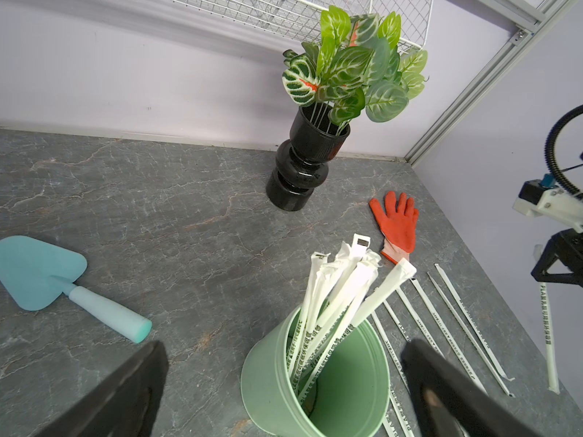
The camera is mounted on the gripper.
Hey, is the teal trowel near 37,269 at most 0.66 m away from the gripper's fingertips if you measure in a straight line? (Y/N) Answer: Y
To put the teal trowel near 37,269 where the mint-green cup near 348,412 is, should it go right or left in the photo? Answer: right
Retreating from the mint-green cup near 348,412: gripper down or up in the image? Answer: up
